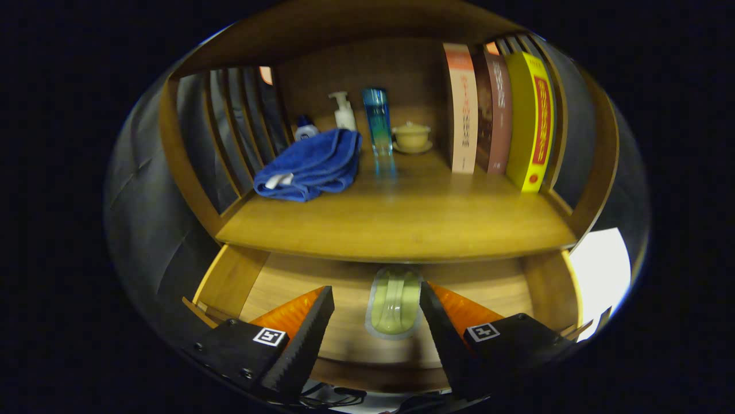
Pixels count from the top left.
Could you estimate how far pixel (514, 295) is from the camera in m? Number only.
0.214

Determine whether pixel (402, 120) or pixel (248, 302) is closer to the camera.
pixel (248, 302)

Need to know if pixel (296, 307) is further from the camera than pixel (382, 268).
No

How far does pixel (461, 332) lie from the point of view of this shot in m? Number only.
0.070

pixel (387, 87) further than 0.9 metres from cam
No

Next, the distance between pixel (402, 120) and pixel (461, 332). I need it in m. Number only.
0.487

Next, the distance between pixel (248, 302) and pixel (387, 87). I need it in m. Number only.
0.620

